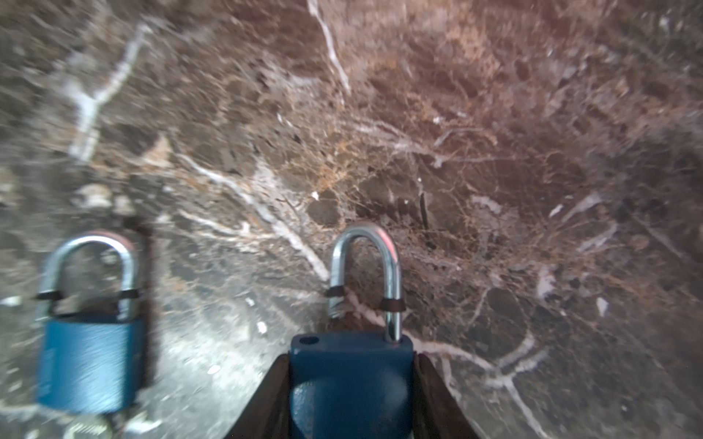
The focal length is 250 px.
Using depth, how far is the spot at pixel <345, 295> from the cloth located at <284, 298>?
Can't see any cloth.
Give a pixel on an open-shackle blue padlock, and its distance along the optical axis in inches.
<350, 380>, 3.2 inches
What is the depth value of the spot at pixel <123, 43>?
Roughly 4.8 inches.
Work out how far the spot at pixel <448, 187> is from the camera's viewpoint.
Roughly 4.8 inches.
